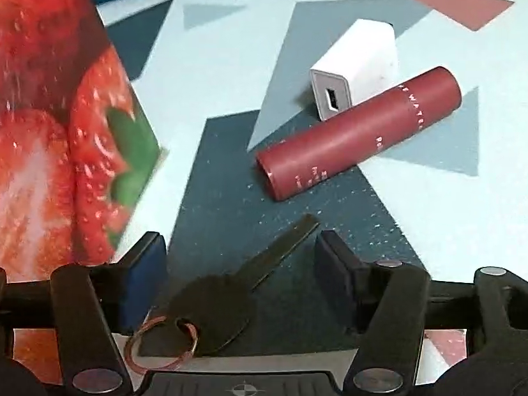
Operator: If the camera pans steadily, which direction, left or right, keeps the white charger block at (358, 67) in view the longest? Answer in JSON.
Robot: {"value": "right"}
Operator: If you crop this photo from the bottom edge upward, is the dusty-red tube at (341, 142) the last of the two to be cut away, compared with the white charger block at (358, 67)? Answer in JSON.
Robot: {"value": "no"}
